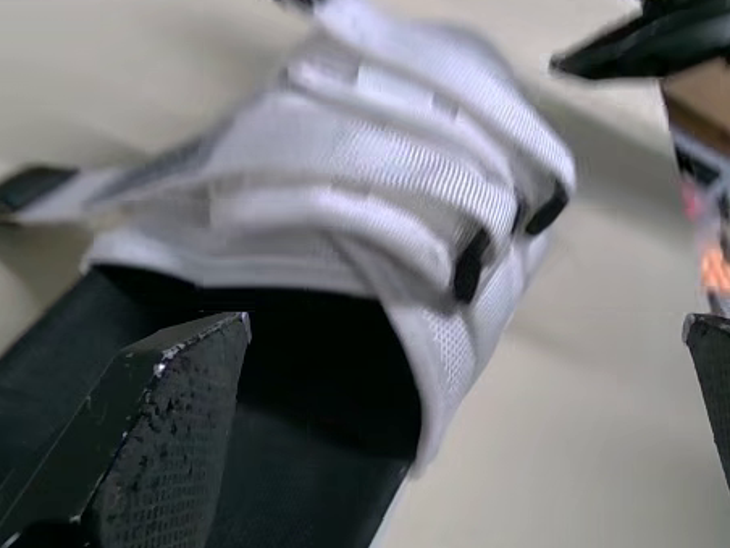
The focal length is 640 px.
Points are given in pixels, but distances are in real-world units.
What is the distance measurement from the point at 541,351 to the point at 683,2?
0.404 ft

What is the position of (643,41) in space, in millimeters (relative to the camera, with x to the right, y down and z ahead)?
(83, -69, 183)

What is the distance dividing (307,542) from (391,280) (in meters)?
0.06

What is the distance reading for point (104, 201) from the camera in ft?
0.49

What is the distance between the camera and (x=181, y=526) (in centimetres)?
7.6

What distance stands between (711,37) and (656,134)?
0.526ft

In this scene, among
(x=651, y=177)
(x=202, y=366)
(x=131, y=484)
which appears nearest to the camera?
(x=131, y=484)

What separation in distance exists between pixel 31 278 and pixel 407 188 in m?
0.09

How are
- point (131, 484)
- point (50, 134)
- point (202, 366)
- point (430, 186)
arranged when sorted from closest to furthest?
point (131, 484) < point (202, 366) < point (430, 186) < point (50, 134)

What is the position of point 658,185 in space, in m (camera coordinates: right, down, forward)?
(0.146, -0.044, 0.304)

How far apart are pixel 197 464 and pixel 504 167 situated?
3.78 inches

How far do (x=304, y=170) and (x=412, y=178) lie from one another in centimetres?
2.2

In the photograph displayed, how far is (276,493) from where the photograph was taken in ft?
0.47

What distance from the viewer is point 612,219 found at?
27.0 cm

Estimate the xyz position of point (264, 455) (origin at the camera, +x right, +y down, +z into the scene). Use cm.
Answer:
(-2.3, 4.2, 14.9)

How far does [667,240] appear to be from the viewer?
0.28 m

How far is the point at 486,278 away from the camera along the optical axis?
14.1 centimetres

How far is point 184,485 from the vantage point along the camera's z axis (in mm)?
77

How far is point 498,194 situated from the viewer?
139 mm

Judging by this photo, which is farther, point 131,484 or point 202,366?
point 202,366

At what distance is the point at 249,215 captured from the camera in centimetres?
13.0

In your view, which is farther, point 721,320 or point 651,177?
point 651,177

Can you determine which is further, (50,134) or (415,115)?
(50,134)
